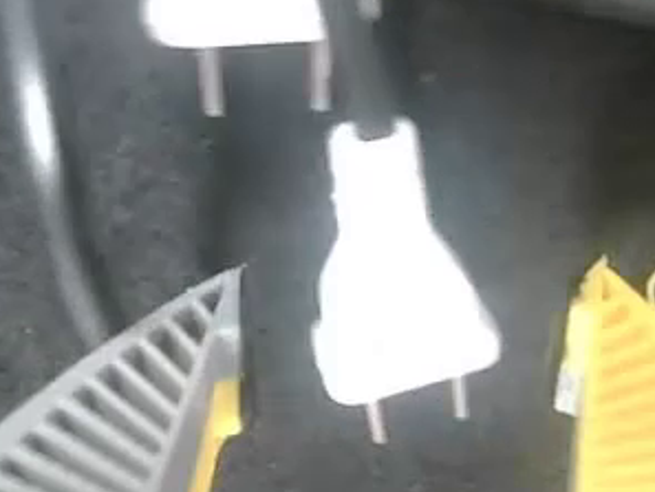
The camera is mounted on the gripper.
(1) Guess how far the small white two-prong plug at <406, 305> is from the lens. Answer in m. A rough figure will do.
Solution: 0.12 m from the camera.
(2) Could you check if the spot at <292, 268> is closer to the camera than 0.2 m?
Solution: Yep
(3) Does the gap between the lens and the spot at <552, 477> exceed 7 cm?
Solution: Yep
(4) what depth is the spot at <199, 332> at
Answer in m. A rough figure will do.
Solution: That's 0.12 m.
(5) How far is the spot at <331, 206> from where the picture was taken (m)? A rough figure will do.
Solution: I'd say 0.13 m.
